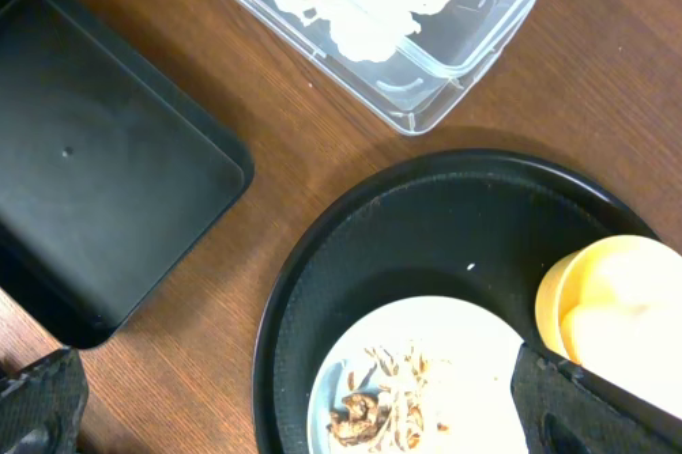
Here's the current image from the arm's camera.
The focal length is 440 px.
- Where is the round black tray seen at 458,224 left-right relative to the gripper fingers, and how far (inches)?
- Right: 5.0in.
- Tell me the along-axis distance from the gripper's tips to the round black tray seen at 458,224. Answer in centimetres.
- 25.3cm.
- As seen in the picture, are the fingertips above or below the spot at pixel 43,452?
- Above.
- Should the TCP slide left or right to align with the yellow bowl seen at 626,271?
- Right.
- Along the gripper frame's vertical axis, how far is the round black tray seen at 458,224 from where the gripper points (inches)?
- Down: 3.8in.
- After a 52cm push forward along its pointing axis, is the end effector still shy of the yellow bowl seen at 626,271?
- Nope.
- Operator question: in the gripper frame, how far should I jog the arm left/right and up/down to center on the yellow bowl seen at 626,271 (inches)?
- Right: 9.9in; down: 4.6in.
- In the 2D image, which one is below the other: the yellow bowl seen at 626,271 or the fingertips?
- The fingertips.
